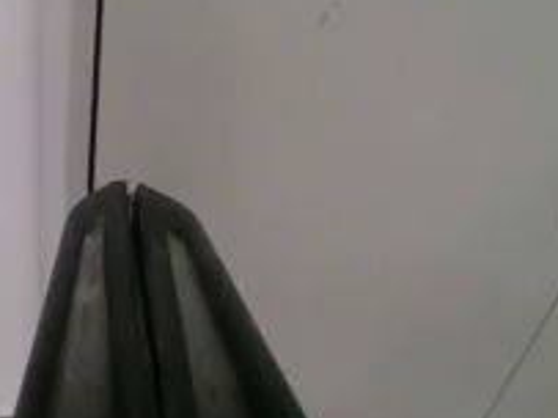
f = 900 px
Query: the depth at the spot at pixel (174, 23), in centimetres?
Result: 26.5
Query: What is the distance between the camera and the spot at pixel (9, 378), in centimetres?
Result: 69.8
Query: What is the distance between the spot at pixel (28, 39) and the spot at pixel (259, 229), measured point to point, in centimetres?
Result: 24.2
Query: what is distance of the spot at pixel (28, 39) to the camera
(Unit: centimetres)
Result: 50.4
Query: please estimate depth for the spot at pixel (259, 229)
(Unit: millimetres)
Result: 333
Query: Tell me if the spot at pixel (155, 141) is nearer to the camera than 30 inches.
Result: Yes.
